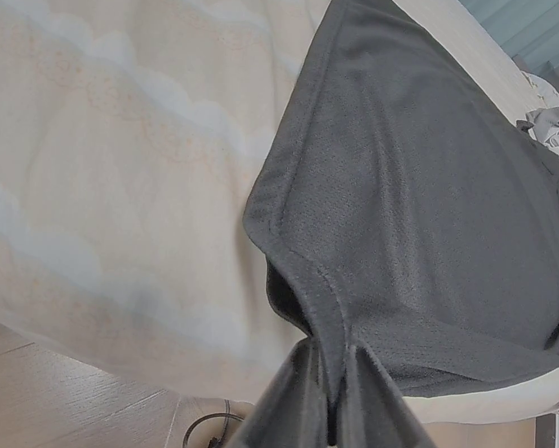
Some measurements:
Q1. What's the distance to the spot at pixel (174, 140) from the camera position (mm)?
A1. 112 mm

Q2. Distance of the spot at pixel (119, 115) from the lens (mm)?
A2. 102 mm

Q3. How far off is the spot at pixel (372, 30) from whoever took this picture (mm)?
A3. 232 mm

